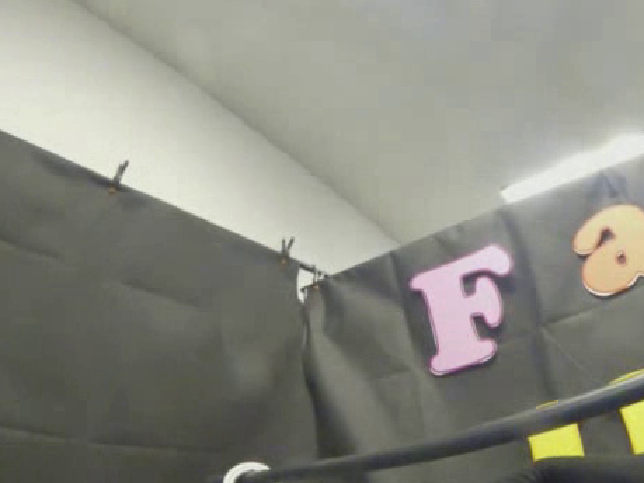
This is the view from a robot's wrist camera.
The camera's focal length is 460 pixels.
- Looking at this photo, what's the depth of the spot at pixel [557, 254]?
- It's roughly 1012 mm from the lens.
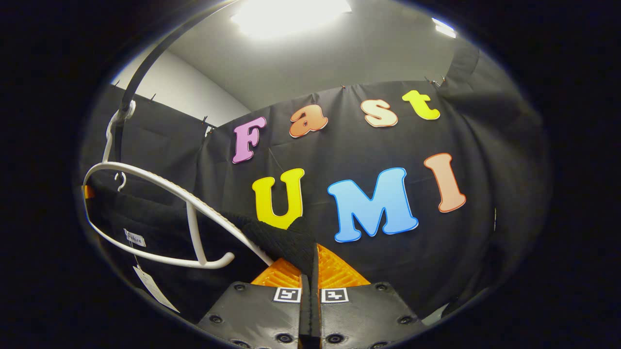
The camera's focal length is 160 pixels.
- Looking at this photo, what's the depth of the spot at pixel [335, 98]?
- It's roughly 809 mm from the lens.
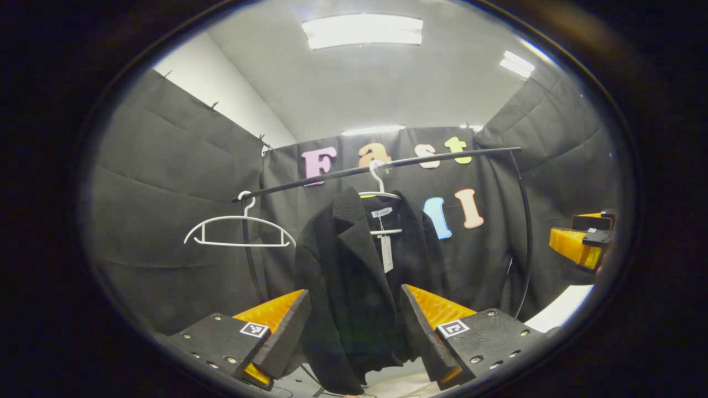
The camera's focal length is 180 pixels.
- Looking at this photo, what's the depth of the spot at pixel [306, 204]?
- It's roughly 1184 mm from the lens.
